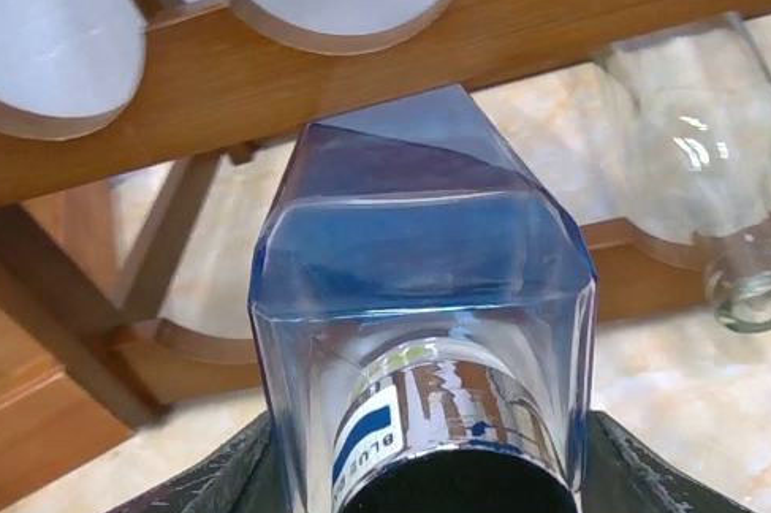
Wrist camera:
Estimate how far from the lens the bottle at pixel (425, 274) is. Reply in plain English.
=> Its depth is about 119 millimeters.
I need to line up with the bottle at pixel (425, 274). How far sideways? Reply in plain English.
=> Approximately 2 millimeters left.
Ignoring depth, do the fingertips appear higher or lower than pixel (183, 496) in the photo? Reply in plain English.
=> The fingertips are higher in the photo.
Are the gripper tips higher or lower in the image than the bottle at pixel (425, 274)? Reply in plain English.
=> The gripper tips are lower in the image.
